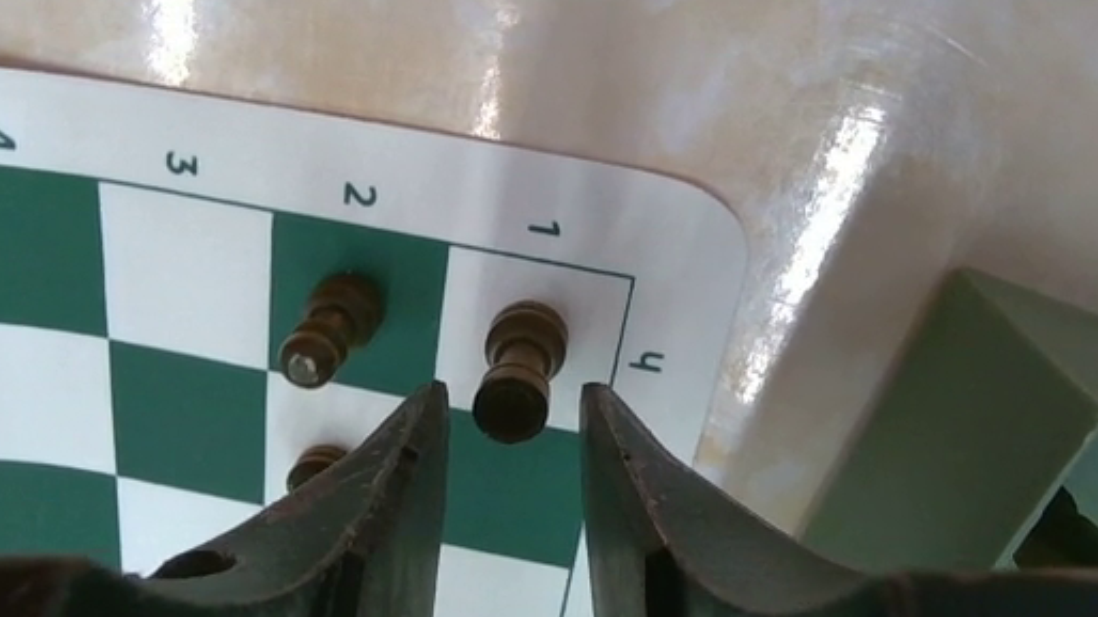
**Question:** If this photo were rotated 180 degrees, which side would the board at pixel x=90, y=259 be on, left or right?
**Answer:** right

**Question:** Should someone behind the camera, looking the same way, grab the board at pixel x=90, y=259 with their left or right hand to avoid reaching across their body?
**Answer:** left

